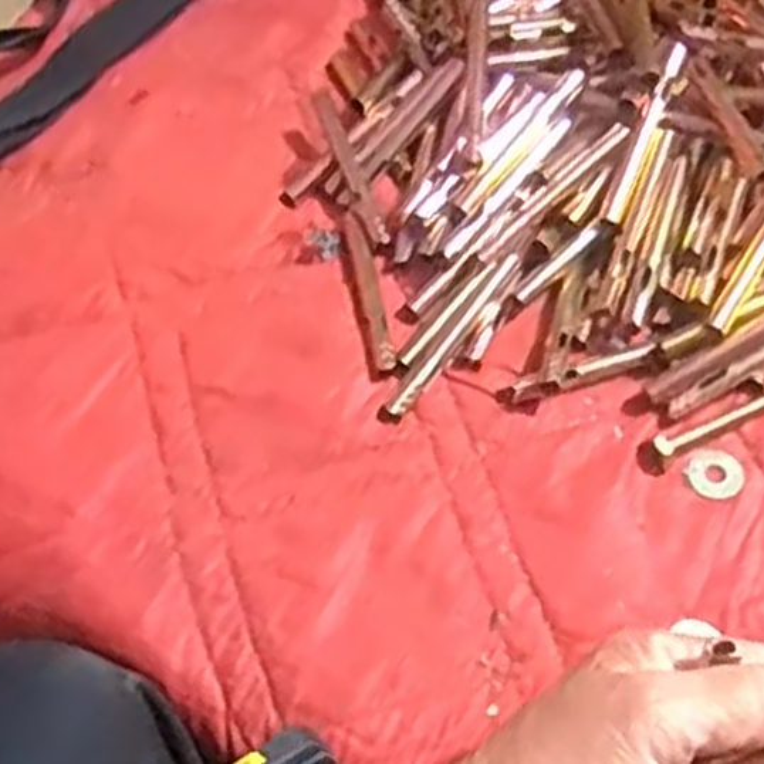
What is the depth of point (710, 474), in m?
0.443
